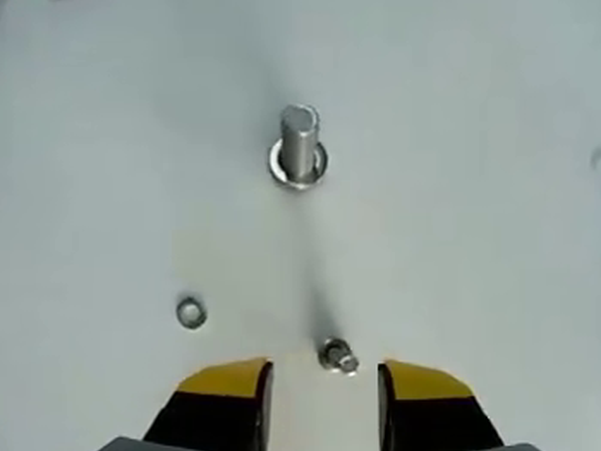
Calculate the distance from the large bolt @ <297, 148> to the small bolt @ <339, 355>. In centimeters, please.
12.1cm
The large bolt @ <297, 148> — depth, in centimeters?
18.7cm
depth from camera for the point at <220, 184>
In centimeters, please.
23.7cm
If you measured straight from the point at <74, 402> to the point at <220, 184> with a ruler, what would you get, in centimeters?
18.7cm
What depth does the camera see the small bolt @ <339, 355> at, in centimeters?
20.4cm
Tell me the distance between the camera and the point at <74, 402>. In centimeters, please.
19.5cm
I want to know how far the point at <464, 266> is from the camera. In centimeters, please.
22.9cm
